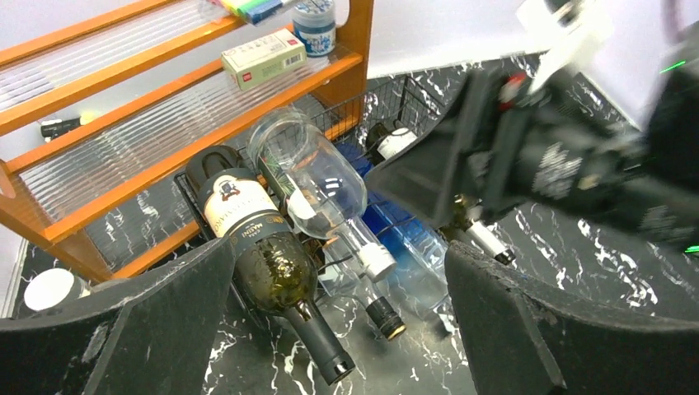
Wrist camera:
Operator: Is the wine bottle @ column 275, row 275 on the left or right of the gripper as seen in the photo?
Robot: Left.
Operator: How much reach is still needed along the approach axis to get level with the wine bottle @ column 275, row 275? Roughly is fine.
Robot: Approximately 8cm.
